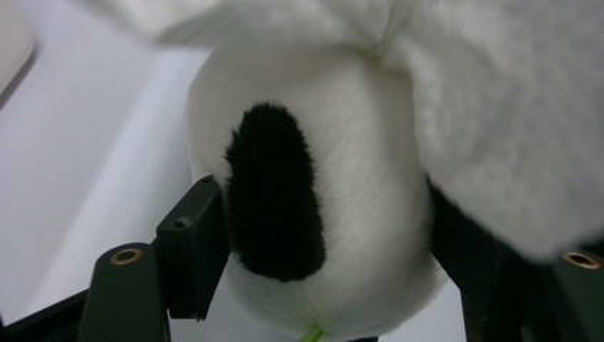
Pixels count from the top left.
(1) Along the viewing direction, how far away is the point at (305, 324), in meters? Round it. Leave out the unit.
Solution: 0.10
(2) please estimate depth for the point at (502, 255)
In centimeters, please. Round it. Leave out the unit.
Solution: 6
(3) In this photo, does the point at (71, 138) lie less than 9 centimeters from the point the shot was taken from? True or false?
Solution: False.
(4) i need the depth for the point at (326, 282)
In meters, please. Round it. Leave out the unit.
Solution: 0.09
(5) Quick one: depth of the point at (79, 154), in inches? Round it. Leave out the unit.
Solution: 8
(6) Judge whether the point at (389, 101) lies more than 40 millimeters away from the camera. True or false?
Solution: True.
